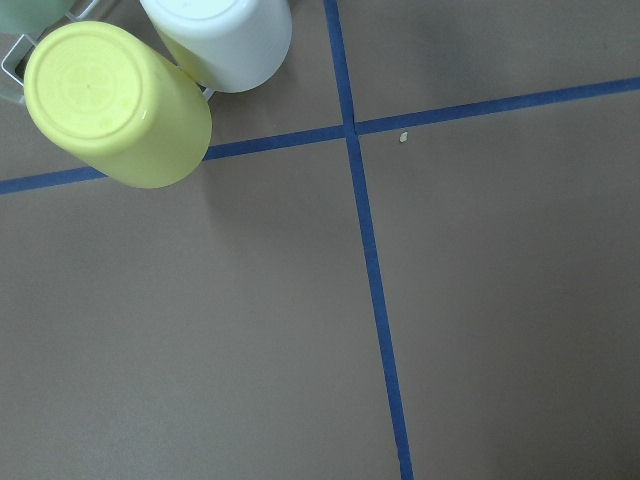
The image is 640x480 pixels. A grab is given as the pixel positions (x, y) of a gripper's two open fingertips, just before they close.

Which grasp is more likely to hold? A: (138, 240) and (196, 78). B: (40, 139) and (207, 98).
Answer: B

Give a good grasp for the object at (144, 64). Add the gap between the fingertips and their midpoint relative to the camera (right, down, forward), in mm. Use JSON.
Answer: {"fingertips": [[83, 185], [167, 35]], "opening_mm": 83, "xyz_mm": [-94, -64, 224]}

